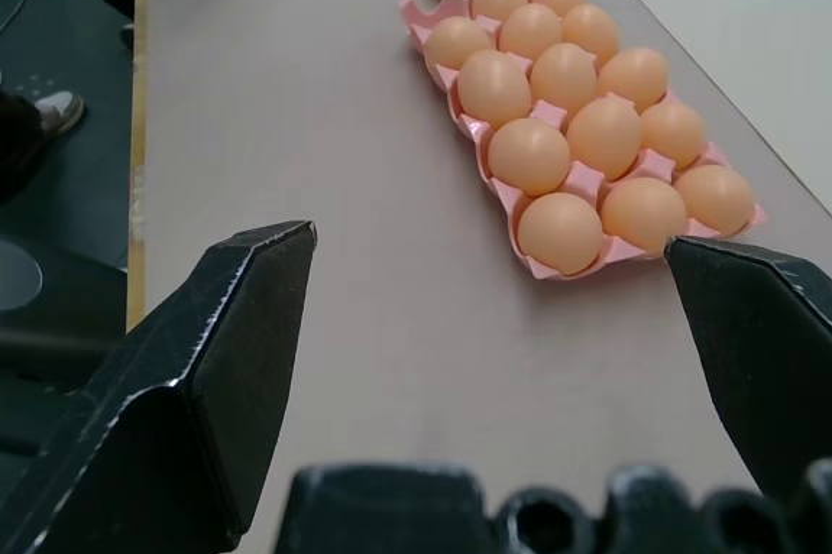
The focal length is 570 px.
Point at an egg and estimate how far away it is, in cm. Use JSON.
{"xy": [560, 233], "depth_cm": 25.3}
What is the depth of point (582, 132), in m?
0.299
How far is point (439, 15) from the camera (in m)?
0.393
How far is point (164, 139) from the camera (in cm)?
31.3
